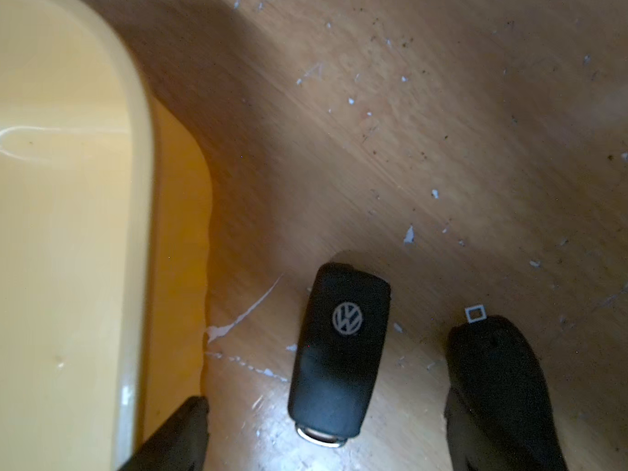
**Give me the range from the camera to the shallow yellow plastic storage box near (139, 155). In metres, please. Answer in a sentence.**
Along the camera's viewing axis, the shallow yellow plastic storage box near (139, 155) is 0.082 m out.

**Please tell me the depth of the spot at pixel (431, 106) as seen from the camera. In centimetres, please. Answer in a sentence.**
In this image, the depth of the spot at pixel (431, 106) is roughly 13.7 cm.

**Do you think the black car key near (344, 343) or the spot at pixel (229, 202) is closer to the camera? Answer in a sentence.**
Measured from the camera, the closer of the black car key near (344, 343) and the spot at pixel (229, 202) is the black car key near (344, 343).

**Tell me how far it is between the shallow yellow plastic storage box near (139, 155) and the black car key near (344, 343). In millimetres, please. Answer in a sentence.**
distance from the shallow yellow plastic storage box near (139, 155) to the black car key near (344, 343) is roughly 92 mm

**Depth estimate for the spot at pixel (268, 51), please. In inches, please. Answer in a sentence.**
Looking through the camera, the spot at pixel (268, 51) is about 5.7 in away.

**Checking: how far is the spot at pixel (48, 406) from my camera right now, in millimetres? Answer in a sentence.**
The range from the camera to the spot at pixel (48, 406) is 147 mm.

